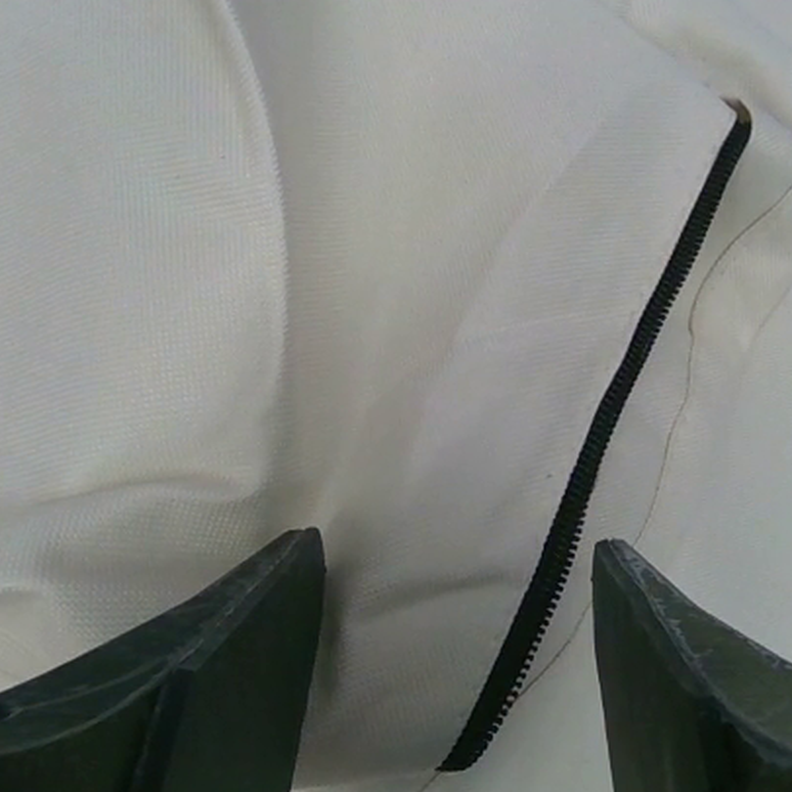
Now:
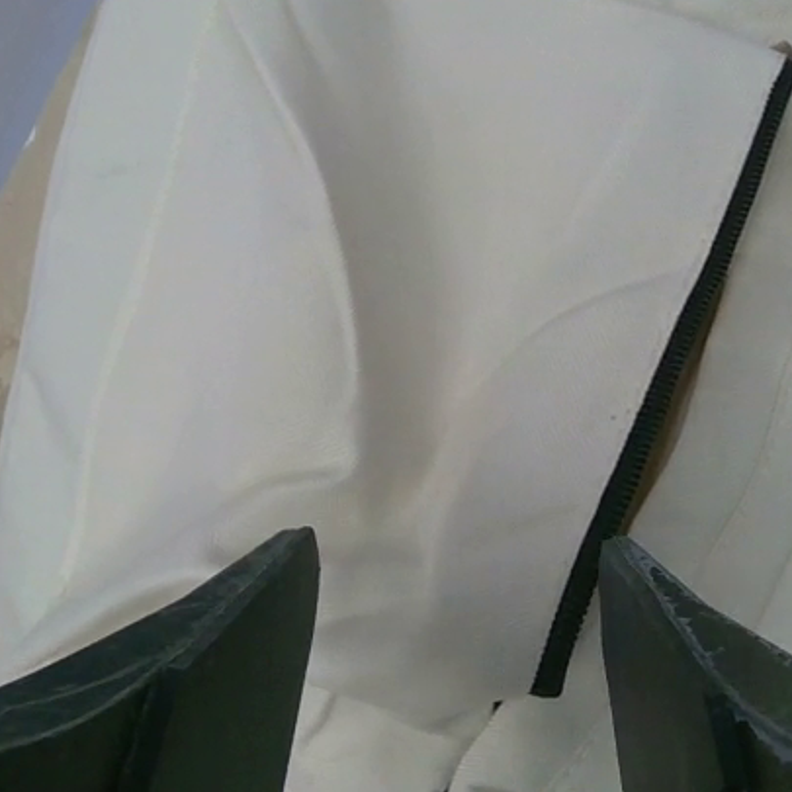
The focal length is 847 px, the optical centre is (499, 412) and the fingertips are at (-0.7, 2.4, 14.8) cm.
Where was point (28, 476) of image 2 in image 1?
out of view
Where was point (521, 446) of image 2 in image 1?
[447, 489]
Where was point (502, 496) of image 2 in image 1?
[423, 546]
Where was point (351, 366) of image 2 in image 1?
[274, 361]
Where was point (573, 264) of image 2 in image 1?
[512, 282]
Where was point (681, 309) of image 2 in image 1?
[622, 359]
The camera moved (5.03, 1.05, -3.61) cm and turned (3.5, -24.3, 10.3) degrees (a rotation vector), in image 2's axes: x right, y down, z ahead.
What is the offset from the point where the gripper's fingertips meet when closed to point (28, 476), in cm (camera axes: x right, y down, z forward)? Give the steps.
In image 1: out of view, so can't triangulate
Estimated depth ≈ 25.4 cm
Right of the camera ≈ -14.3 cm
Down from the camera ≈ 1.9 cm
From the fingertips = (right, down, depth) - fingertips = (-14.3, 1.9, 25.4) - (-0.7, 2.4, 14.8) = (-13.6, -0.5, 10.6) cm
Between the fingers? no
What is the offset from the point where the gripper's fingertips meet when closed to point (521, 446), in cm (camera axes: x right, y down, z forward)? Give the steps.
In image 1: (447, 489)
Lens distortion: small
Corrected for the turn = (447, 489) rotated by (-3.5, 24.3, -10.3) degrees = (841, 524)
Parallax in x = 841 - 521 = 320 px
Pixels from centre = 841 - 499 = 342 px
Depth = (focal length * move right - pixels from centre * move ahead) / parallax = (847 * 5.03 - 342 * (-3.61)) / 320 = (4260.41 - (-1234.62)) / 320 = 5495.03 / 320 = 17.2 cm
Right of the camera = (x - centre x) * depth / focal length = (521 - 499) * 17.2 / 847 = 0.4 cm
Down from the camera = (y - centre y) * depth / focal length = (446 - 412) * 17.2 / 847 = 0.7 cm
From the fingertips = (right, down, depth) - fingertips = (0.4, 0.7, 17.2) - (-0.7, 2.4, 14.8) = (1.1, -1.7, 2.4) cm
Between the fingers? no
